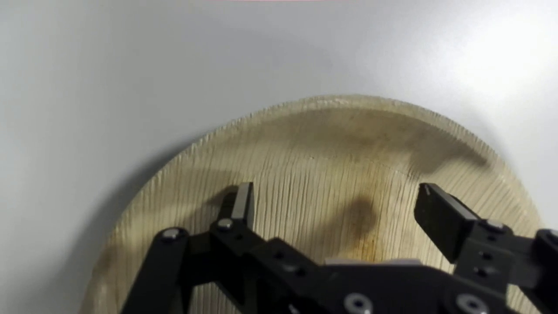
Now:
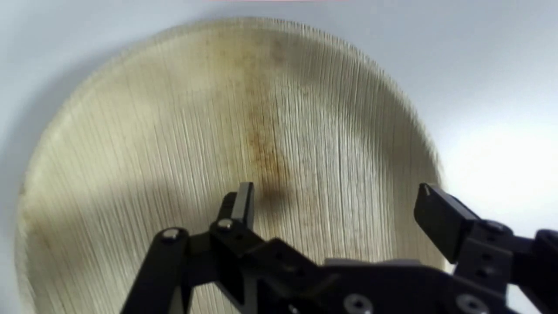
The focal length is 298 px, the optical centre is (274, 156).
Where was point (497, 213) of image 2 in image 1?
[483, 77]
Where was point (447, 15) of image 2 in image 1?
out of view
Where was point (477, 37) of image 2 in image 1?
out of view
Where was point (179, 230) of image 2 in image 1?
on the gripper
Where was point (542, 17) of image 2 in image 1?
out of view
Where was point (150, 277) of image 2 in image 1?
on the gripper
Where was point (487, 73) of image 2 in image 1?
out of view
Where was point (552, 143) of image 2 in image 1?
out of view
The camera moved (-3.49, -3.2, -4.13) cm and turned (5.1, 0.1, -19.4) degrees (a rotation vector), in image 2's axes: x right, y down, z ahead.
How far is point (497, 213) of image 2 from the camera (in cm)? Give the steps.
In image 1: (483, 77)
Lens distortion: small
Without the rotation = (483, 77) rotated by (-5.1, -0.1, 19.4) degrees = (490, 177)
Parallax in y = 177 - 213 = -36 px
Pixels from centre = 177 - 156 = 21 px
Depth = (focal length * move down - pixels from centre * move ahead) / parallax = (298 * (-3.2) - 21 * (-4.13)) / (-36) = (-953.6 - (-86.73)) / (-36) = -866.87 / (-36) = 24.1 cm
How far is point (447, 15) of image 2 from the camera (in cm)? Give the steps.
In image 1: out of view, so can't triangulate
Depth by eye ~ 23.3 cm
